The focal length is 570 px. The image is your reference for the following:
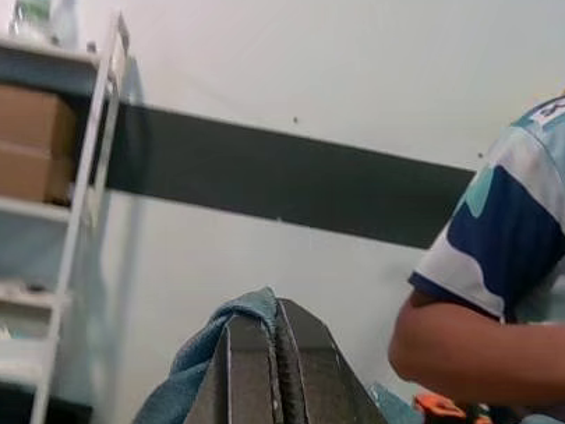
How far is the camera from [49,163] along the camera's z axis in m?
1.128

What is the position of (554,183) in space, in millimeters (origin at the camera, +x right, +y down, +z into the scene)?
(252, -25, 562)

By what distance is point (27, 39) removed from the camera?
113.0 centimetres

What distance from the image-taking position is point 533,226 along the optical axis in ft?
1.849

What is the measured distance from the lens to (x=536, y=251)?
0.568 meters

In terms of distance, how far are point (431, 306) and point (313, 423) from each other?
537 mm

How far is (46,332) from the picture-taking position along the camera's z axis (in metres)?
1.127

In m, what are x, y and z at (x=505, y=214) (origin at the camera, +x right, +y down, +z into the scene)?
(0.211, 0.003, 0.566)

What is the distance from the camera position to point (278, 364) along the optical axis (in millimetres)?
86

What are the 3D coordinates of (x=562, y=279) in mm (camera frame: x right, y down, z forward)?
(269, 67, 577)

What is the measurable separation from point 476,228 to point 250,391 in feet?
1.742

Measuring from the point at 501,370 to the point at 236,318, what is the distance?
0.453 m

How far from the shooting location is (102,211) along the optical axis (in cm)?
131.3

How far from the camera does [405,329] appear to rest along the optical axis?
1.964ft

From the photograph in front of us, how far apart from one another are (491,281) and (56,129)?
929 mm

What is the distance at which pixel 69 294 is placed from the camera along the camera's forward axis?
1.298 meters
